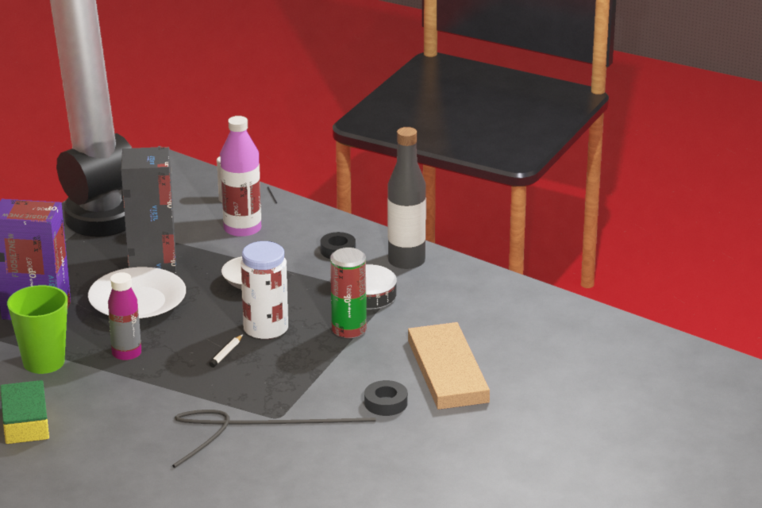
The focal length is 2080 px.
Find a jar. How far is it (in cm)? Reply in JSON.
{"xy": [264, 290], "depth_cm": 308.6}
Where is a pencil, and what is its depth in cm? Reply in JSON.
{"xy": [225, 352], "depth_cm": 309.3}
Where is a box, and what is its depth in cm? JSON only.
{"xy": [448, 366], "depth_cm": 303.3}
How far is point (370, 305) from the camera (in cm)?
320.0
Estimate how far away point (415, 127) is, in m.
4.065
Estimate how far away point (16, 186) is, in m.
4.819
